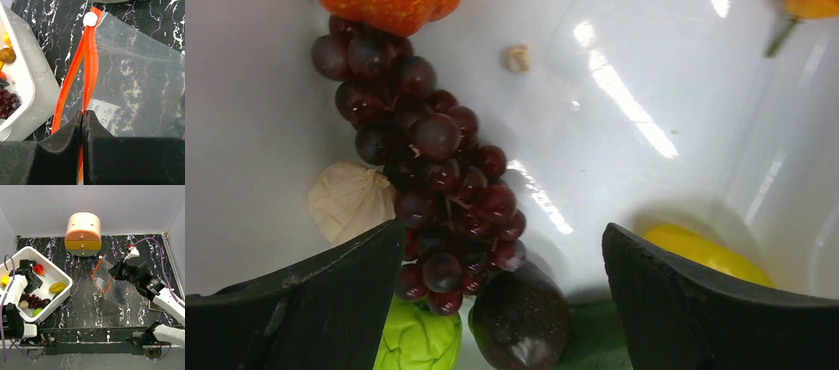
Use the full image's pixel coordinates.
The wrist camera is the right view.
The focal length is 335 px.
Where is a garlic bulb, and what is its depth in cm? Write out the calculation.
Position in the image: (349, 201)
Edges: (311, 217), (386, 179)
Apparent size = sqrt((386 - 311)^2 + (217 - 179)^2) = 84 px
Physical size ≈ 4.2 cm
Depth = focal length * physical size / apparent size = 335 * 4.2 / 84 = 16.8 cm
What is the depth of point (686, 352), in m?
0.08
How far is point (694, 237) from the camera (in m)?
0.19
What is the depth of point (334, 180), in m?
0.16
